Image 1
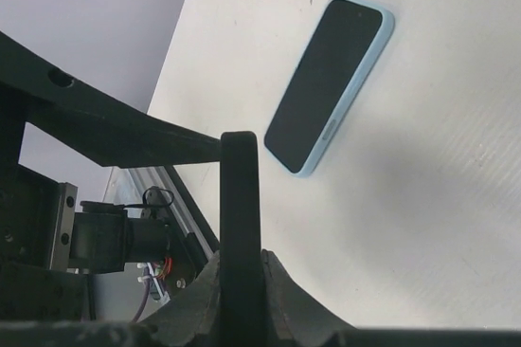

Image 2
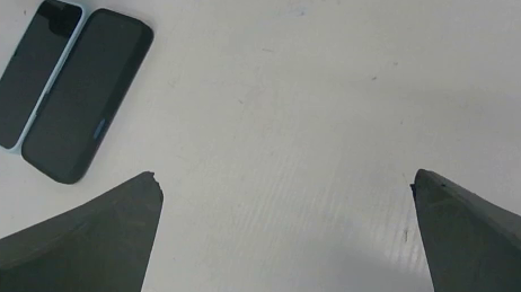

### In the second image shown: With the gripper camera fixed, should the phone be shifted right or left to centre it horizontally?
Right.

